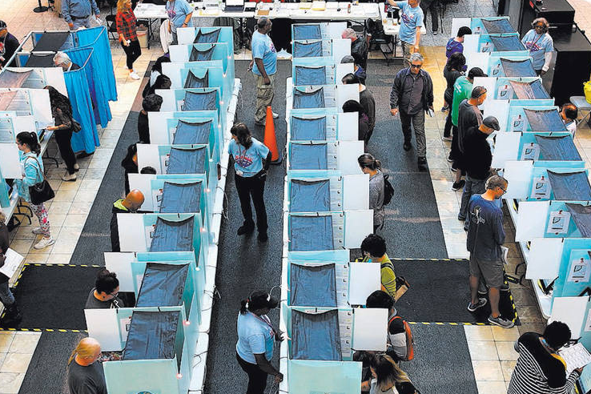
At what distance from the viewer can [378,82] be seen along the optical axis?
12928 millimetres

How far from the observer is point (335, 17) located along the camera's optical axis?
1334 cm

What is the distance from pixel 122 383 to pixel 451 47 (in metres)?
7.21

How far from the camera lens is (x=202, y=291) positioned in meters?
7.39

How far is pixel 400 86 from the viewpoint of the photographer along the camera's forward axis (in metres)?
10.1

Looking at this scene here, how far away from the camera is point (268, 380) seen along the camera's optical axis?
753 cm

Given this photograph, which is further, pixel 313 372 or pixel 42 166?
pixel 42 166

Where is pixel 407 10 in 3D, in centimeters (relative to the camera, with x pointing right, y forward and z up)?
(171, 1249, 288)

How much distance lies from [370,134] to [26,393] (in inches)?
196

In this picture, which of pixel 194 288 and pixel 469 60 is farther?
pixel 469 60

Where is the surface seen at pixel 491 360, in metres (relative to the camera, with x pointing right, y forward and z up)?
(1.83, 7.78, -1.53)

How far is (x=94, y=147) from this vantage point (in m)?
11.1

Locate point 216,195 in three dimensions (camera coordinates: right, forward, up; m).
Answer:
(-0.88, 8.94, 0.01)

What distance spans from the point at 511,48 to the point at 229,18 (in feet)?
17.7

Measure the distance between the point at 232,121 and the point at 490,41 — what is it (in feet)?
12.0

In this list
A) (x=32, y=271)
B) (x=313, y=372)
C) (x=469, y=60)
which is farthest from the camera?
(x=469, y=60)

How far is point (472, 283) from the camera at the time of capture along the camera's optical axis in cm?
820

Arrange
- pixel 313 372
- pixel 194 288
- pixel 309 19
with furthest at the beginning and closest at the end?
pixel 309 19, pixel 194 288, pixel 313 372

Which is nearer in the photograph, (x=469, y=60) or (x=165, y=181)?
(x=165, y=181)

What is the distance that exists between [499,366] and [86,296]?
4.23m

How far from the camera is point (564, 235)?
7787 mm

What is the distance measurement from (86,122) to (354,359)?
579 centimetres

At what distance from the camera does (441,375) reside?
7632 millimetres
